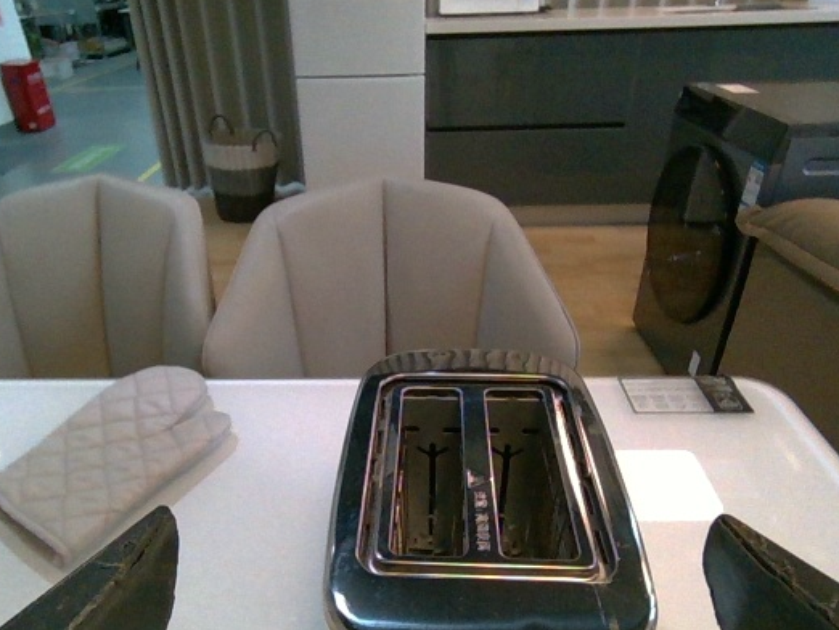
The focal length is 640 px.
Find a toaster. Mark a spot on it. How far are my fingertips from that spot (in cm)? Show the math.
Where the fingertips would meet: at (438, 533), depth ≈ 10.0 cm
Toaster: at (492, 611), depth ≈ 27.3 cm
Ahead = object depth - fingertip depth = 27.3 - 10.0 = 17.3 cm
Right of the fingertips ≈ 3.7 cm
Down from the fingertips ≈ 7.2 cm
Total distance = sqrt(ahead^2 + right^2 + down^2) = sqrt(17.3^2 + 3.7^2 + 7.2^2) = 19.1 cm
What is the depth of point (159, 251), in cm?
92.3
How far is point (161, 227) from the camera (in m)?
0.916
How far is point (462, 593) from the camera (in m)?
0.280
